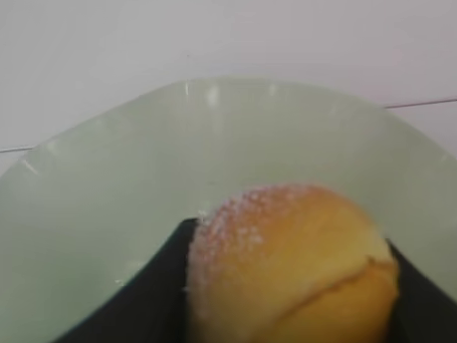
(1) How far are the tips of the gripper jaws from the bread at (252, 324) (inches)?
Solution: The bread at (252, 324) lies roughly 1.7 in from the fingertips.
